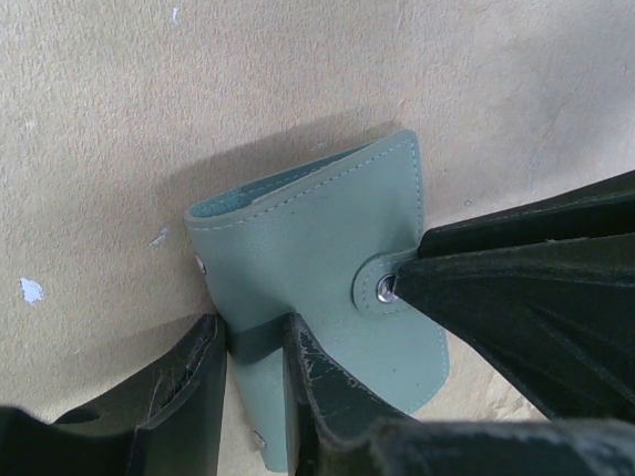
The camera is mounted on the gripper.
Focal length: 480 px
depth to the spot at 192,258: 14.0 cm
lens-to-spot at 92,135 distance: 11.7 cm
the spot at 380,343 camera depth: 16.7 cm
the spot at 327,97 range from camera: 14.6 cm
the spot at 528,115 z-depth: 19.0 cm
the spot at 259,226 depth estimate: 12.7 cm
